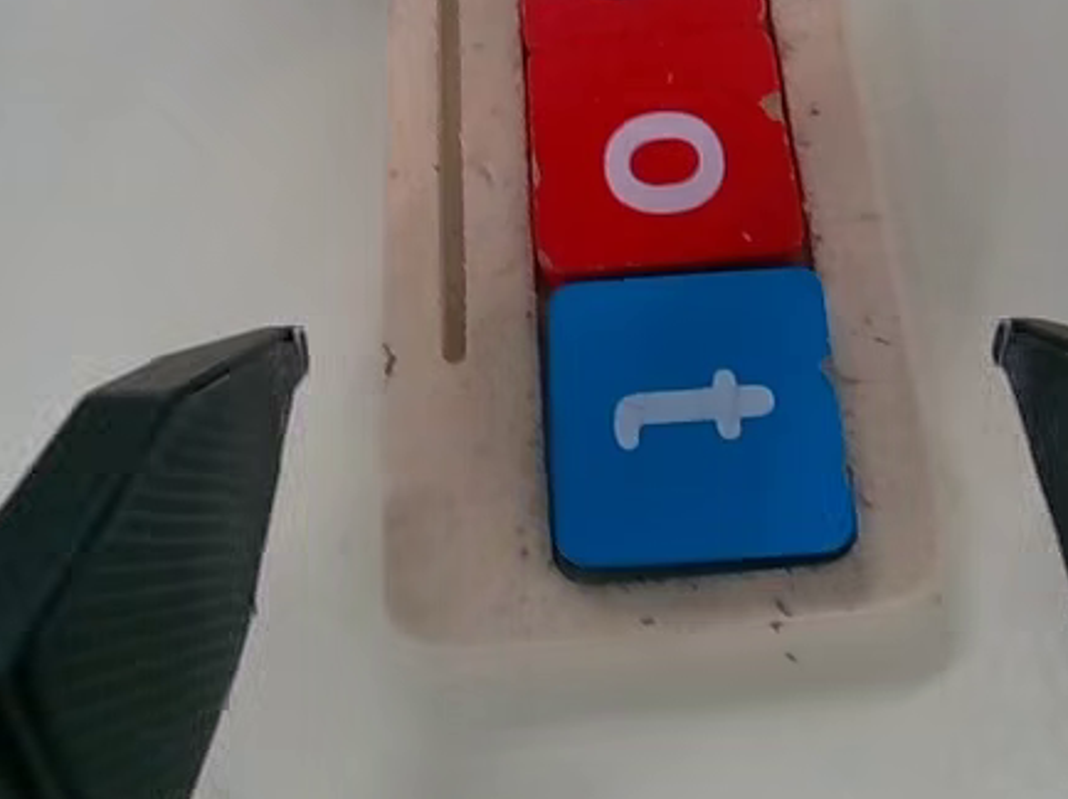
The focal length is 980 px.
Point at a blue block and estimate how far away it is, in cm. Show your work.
Pixel: (691, 400)
Endpoints: (684, 277), (708, 568)
Size in the image = √((708 − 684)² + (568 − 277)²) = 292 px
Physical size ≈ 3.1 cm
Distance from the camera = focal length × physical size ÷ size in the image = 980 × 3.1 ÷ 292 = 10.4 cm
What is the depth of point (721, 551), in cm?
9.9
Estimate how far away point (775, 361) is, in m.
0.104
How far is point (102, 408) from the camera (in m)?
0.073
